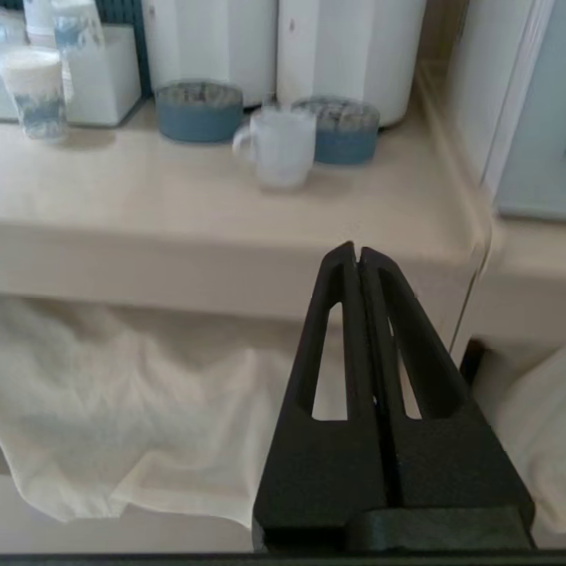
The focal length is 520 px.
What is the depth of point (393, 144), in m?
0.732
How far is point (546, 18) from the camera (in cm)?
46.2
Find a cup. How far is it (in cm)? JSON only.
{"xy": [275, 141], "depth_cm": 56.0}
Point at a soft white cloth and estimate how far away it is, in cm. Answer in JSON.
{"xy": [129, 395], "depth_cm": 81.0}
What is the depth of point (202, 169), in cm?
63.2
